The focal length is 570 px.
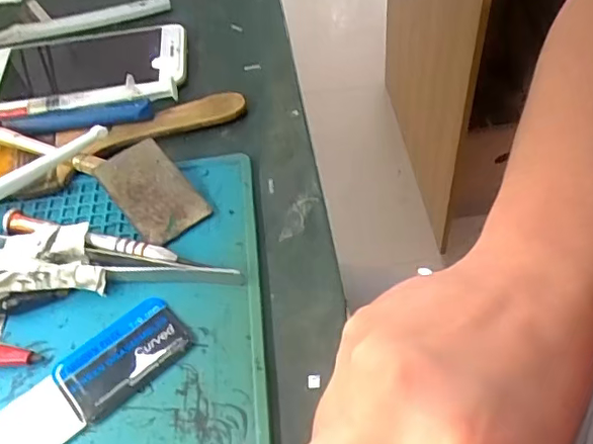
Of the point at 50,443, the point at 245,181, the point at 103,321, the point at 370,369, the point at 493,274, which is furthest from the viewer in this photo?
the point at 245,181

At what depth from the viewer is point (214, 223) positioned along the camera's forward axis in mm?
292

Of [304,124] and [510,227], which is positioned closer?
[510,227]

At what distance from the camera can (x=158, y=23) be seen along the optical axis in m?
0.40

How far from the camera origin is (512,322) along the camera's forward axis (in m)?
0.18

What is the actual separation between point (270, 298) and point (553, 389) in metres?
0.13

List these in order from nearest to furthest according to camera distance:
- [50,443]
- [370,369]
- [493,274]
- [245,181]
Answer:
[370,369] < [493,274] < [50,443] < [245,181]

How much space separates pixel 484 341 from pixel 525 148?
0.10 m

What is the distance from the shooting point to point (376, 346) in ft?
0.58

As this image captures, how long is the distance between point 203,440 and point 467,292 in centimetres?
11.7

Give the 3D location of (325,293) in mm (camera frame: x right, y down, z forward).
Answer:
(13, 33, 260)

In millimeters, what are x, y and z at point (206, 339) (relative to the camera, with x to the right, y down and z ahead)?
(-39, 52, 252)

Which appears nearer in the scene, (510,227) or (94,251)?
(510,227)

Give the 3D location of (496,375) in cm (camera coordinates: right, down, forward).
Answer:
(5.9, 4.6, 16.5)

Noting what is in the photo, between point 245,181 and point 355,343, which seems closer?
point 355,343

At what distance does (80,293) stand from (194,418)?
3.37 inches

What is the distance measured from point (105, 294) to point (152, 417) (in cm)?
6.6

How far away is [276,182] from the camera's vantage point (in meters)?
0.31

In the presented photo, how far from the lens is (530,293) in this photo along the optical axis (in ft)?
0.63

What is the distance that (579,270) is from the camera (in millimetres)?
196

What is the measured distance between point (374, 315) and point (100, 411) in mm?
123

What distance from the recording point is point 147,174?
304 millimetres

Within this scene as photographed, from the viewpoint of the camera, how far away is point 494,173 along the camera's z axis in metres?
1.12
